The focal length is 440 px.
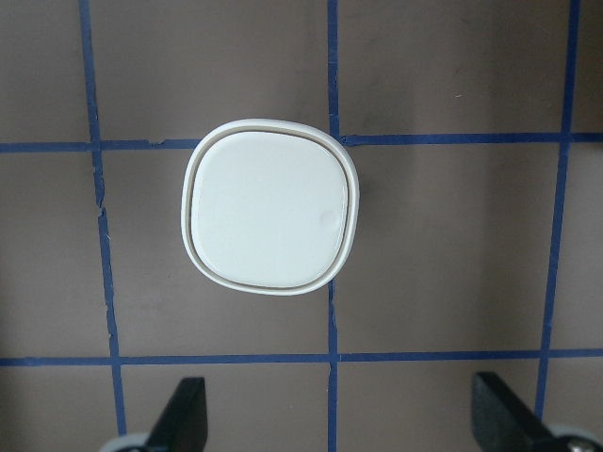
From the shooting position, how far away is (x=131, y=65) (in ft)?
1.407

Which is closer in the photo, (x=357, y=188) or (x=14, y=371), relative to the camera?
(x=357, y=188)

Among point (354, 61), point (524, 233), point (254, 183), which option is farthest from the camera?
point (524, 233)

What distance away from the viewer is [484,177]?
1.481 ft

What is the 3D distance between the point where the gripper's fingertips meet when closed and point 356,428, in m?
0.392

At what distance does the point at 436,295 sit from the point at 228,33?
346 mm

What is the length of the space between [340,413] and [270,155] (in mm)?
335

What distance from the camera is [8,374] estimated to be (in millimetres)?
491

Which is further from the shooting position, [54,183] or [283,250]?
[54,183]

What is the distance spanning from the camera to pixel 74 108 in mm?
434

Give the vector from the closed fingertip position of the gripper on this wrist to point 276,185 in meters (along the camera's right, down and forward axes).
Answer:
(-0.033, -0.087, 0.154)

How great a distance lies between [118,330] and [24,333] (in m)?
0.105

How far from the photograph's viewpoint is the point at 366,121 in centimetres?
44.0

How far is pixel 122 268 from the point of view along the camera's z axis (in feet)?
1.535

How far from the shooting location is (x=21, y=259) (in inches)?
18.28

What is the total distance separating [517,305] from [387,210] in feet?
0.594

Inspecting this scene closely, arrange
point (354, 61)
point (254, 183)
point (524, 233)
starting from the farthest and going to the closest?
point (524, 233) > point (354, 61) > point (254, 183)

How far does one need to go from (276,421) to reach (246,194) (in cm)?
31.3

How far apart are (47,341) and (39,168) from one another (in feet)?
0.632

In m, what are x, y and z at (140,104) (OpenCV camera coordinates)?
(-0.167, -0.118, 0.436)

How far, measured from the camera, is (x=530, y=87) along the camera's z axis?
17.12 inches

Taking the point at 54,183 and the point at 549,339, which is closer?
the point at 54,183

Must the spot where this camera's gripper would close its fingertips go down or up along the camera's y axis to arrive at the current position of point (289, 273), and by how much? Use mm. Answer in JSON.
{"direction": "up", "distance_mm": 22}

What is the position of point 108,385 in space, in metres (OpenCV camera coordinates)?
(-0.226, 0.185, 0.494)

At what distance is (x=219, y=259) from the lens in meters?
0.324

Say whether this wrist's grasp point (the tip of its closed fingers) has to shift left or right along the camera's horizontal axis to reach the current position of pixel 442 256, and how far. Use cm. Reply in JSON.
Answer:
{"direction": "right", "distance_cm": 13.4}

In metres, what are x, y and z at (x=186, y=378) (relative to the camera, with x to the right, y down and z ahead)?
(-0.138, 0.176, 0.495)
